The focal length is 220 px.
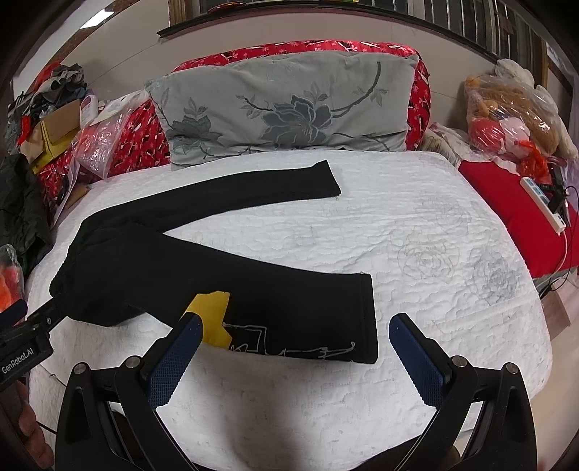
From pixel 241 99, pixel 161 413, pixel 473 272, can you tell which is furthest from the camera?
pixel 241 99

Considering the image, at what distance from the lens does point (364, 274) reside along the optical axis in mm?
238

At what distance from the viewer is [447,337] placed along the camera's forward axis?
7.52 inches

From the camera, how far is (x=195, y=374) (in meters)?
0.185

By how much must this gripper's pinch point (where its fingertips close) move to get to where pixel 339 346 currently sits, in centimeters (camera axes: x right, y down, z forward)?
(4.0, 5.4, 6.2)

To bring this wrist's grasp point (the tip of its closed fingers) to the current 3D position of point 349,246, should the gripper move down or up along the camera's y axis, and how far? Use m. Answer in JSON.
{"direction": "up", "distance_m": 0.040}

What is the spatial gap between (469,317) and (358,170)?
0.336 metres

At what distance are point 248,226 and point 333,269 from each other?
0.445ft

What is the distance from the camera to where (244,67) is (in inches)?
14.19

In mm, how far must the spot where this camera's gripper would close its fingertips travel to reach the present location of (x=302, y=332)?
88

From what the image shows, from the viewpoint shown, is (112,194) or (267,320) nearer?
(267,320)

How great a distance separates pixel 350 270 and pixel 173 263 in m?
0.217

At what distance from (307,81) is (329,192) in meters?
0.273

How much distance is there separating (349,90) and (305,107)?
109 millimetres

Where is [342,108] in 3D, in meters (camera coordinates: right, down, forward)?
(0.105, -0.315, 0.418)

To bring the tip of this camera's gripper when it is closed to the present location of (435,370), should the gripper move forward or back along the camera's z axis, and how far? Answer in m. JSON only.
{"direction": "back", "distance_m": 0.068}

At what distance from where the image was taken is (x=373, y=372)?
7.15 inches

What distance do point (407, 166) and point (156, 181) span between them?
590 mm

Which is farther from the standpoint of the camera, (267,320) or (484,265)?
(484,265)

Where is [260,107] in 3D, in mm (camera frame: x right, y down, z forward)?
(-78, -313, 418)

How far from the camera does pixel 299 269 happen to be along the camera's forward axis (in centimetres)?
25.7

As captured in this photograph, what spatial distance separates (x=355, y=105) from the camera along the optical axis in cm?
40.8

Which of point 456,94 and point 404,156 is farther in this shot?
point 456,94

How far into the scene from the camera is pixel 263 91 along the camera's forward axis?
389mm

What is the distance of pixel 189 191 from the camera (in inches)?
14.12

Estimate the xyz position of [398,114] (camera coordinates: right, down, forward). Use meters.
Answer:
(0.243, -0.319, 0.417)

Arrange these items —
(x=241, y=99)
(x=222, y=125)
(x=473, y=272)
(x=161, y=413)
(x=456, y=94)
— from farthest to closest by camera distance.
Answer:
1. (x=456, y=94)
2. (x=222, y=125)
3. (x=241, y=99)
4. (x=473, y=272)
5. (x=161, y=413)
